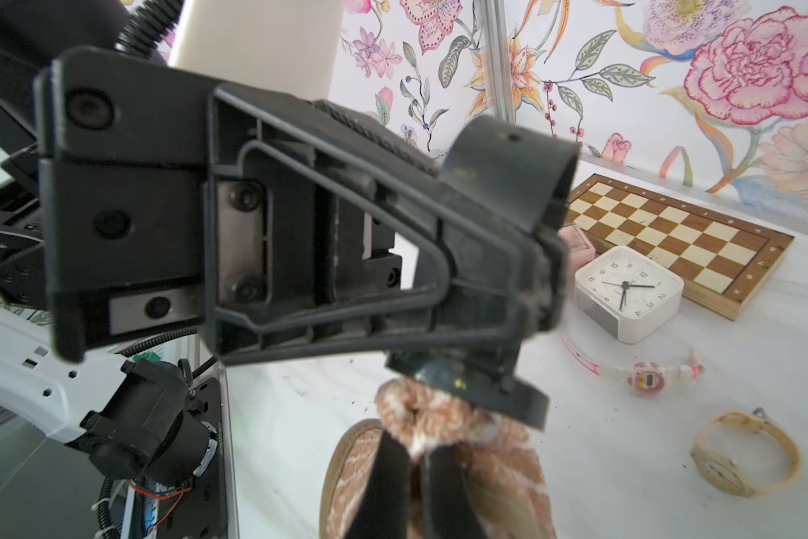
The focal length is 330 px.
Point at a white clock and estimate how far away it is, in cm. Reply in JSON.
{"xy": [626, 289], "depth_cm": 37.8}
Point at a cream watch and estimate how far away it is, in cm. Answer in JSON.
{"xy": [719, 469], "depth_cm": 26.8}
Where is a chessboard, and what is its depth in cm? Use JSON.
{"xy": [722, 252], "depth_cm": 38.7}
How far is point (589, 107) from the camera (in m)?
0.646
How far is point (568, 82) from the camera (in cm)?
66.2
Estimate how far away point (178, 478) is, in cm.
35.6
